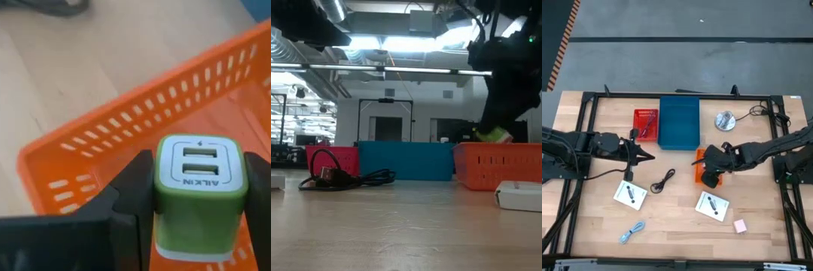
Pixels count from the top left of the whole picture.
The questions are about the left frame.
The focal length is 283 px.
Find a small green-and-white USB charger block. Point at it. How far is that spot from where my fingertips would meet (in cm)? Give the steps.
Where the fingertips would meet: pixel (201, 168), depth ≈ 10.9 cm
Small green-and-white USB charger block: pixel (200, 193), depth ≈ 8.9 cm
Forward = object depth - fingertip depth = 8.9 - 10.9 = -2.0 cm
Right of the fingertips ≈ -0.2 cm
Down from the fingertips ≈ 0.4 cm
Distance = √(forward² + right² + down²) = √((-2.0)² + (-0.2)² + 0.4²) = 2.0 cm
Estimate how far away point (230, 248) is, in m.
0.102
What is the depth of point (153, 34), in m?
0.198
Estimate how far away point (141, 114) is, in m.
0.156
